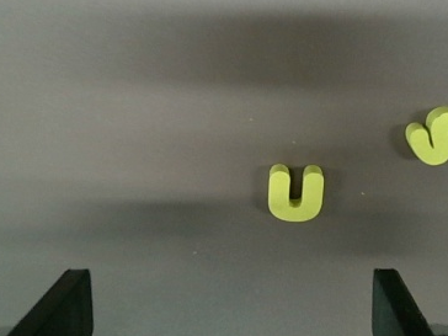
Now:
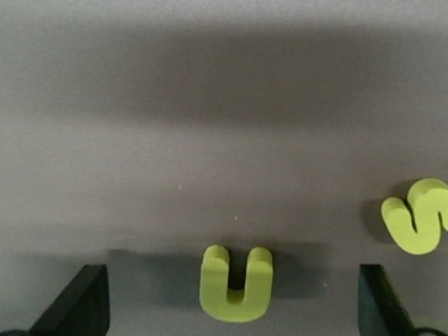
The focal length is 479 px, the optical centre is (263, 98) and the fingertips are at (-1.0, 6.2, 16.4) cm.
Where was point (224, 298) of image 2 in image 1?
[287, 203]
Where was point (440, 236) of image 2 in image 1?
out of view
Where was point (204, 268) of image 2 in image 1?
[271, 181]
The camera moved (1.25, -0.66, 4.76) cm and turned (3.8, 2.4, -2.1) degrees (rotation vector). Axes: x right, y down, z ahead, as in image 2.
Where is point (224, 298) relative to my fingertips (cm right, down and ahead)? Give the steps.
In image 1: (287, 203)
Lens distortion: small
Without the rotation = (287, 203) rotated by (-3.8, -2.4, 2.1) degrees = (263, 237)
Shift in y = 237 - 298 = -61 px
Pixels from centre = 237 - 98 = 139 px
Depth = (focal length * move down - pixels from centre * move ahead) / shift = (479 * (-0.66) - 139 * 4.76) / (-61) = (-316.14 - 661.64) / (-61) = -977.78 / (-61) = 16.0 cm
Right of the camera = (x - centre x) * depth / focal length = (224 - 263) * 16.0 / 479 = -1.3 cm
Down from the camera = (y - centre y) * depth / focal length = (298 - 98) * 16.0 / 479 = 6.7 cm
From the fingertips = (right, down, depth) - fingertips = (-1.3, 6.7, 16.0) - (-1.0, 6.2, 16.4) = (-0.3, 0.5, -0.4) cm
Between the fingers? yes
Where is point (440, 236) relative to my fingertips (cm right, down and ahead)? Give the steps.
In image 1: out of view, so can't triangulate
Depth by eye: about 15.0 cm
Right of the camera = (x - centre x) * depth / focal length = (440 - 263) * 15.0 / 479 = 5.5 cm
Down from the camera = (y - centre y) * depth / focal length = (236 - 98) * 15.0 / 479 = 4.3 cm
From the fingertips = (right, down, depth) - fingertips = (5.5, 4.3, 15.0) - (-1.0, 6.2, 16.4) = (6.5, -1.9, -1.4) cm
Between the fingers? no
